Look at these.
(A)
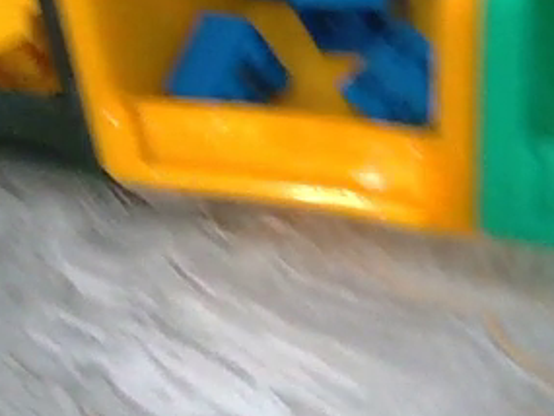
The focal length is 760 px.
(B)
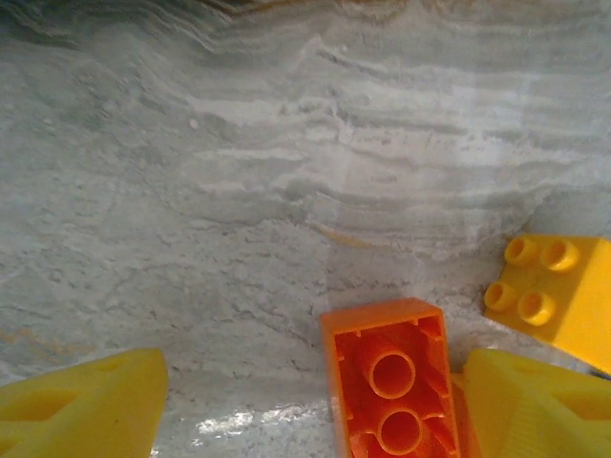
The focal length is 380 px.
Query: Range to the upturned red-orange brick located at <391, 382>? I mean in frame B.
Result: 4 inches.
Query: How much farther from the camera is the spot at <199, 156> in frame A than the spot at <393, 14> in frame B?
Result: 4 inches.
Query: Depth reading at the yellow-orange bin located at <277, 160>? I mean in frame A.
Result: 9 inches.
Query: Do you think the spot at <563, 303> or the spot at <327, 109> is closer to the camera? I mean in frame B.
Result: The spot at <563, 303>.
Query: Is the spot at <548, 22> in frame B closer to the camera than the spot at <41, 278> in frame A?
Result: Yes.
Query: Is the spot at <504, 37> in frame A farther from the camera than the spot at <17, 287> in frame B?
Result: Yes.
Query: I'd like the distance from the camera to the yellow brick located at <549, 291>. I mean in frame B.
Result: 4 inches.
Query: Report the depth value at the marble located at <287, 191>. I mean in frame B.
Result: 5 inches.
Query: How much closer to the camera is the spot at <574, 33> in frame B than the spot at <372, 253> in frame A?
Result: 4 inches.
